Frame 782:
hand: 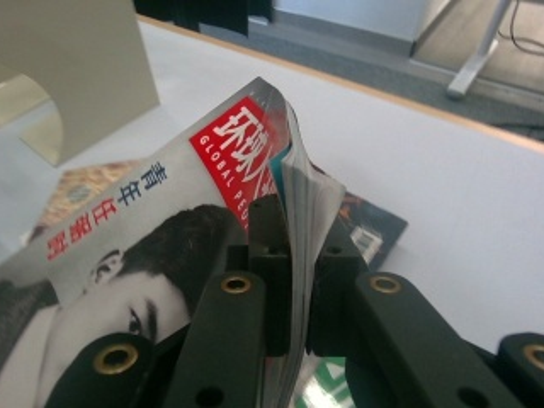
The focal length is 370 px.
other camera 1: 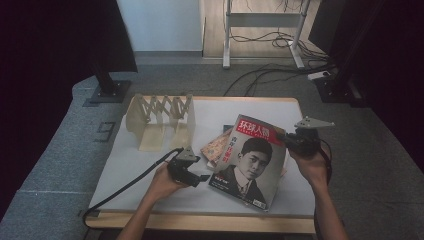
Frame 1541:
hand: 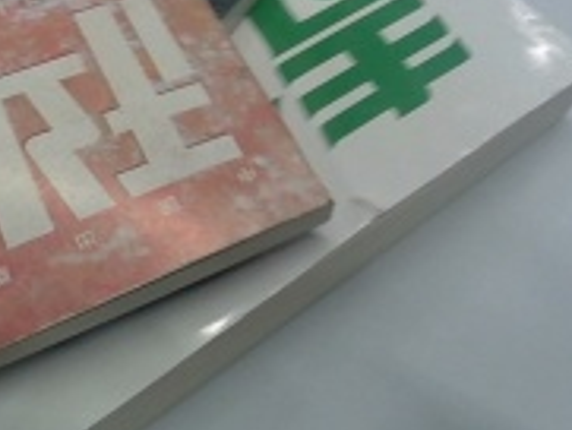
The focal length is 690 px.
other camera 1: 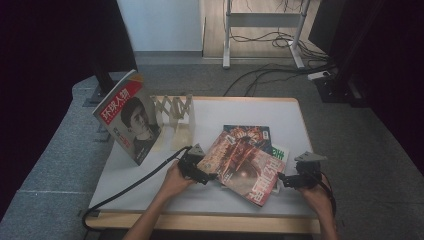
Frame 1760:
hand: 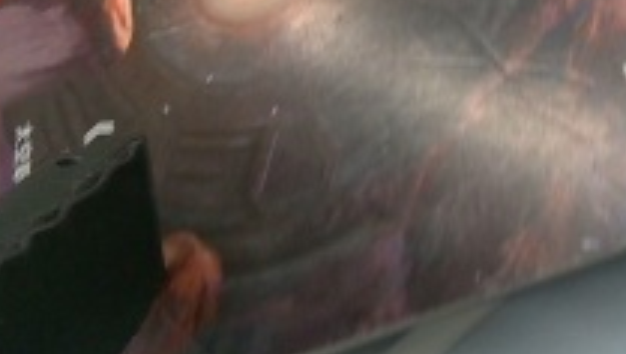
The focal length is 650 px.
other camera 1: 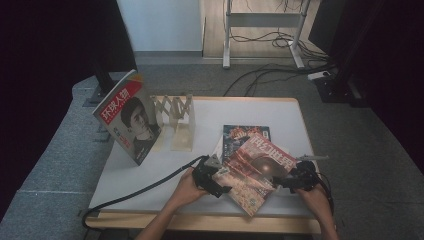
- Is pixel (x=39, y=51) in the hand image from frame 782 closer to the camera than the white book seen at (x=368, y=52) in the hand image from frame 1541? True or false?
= false
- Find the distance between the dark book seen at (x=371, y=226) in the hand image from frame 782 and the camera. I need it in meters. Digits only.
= 0.272
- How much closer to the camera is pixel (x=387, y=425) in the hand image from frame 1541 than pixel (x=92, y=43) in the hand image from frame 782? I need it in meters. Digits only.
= 0.202
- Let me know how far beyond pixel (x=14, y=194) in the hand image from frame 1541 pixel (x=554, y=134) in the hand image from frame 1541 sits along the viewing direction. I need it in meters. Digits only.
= 0.055
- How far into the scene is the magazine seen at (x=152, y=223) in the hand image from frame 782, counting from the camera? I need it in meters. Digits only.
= 0.164
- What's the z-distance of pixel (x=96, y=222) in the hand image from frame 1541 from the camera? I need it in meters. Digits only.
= 0.103
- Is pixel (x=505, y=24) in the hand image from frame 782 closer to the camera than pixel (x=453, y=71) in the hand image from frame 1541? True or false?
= false
